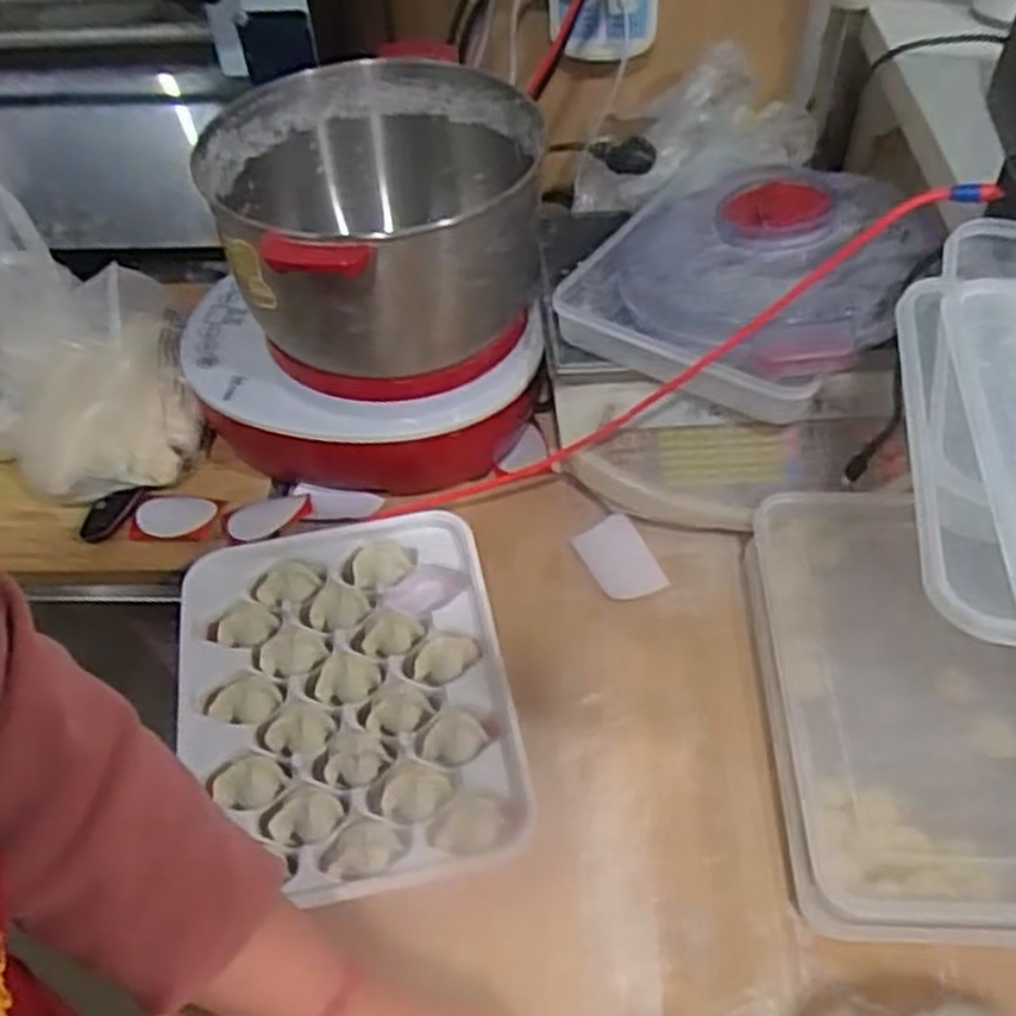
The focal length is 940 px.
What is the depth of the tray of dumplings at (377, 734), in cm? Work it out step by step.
Edges: (295, 534), (380, 892)
True size ≈ 26.0 cm
Size in the image = √((380 − 295)² + (892 − 534)²) = 368 px
Depth = focal length × true size ÷ size in the image = 940 × 26.0 ÷ 368 = 66.4 cm
